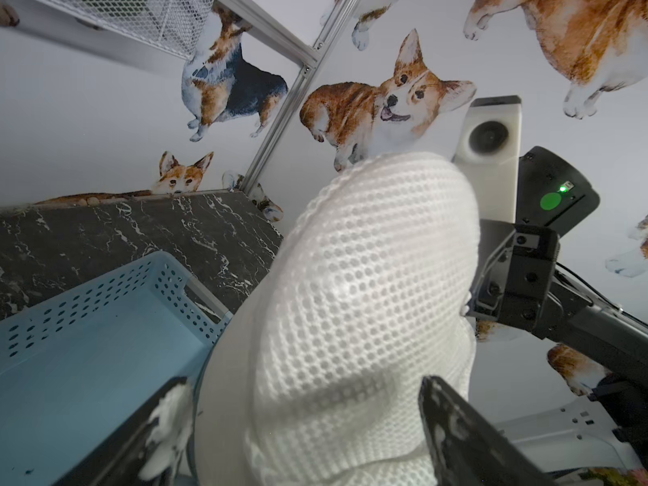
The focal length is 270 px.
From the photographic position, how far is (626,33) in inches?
19.64

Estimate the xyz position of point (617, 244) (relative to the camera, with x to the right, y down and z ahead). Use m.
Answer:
(0.563, 0.001, 0.559)

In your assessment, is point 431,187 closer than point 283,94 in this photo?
Yes

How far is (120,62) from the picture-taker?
0.405 m

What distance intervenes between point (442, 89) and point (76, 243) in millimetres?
782

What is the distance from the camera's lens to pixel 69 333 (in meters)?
0.333

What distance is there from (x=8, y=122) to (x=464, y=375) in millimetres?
591

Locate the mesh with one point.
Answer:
(369, 295)

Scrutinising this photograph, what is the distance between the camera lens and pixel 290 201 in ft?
2.806

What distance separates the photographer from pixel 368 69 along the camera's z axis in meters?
0.682

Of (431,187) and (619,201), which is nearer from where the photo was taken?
(431,187)

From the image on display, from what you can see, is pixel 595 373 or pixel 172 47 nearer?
pixel 172 47

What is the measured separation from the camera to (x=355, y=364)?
0.319 ft

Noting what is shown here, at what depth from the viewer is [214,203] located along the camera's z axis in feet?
2.391

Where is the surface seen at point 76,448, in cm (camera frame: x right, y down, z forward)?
(-27.1, 21.0, 28.5)

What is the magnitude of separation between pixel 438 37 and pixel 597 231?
0.496 m

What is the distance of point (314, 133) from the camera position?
77.7 centimetres

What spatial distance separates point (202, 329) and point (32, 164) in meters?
0.367
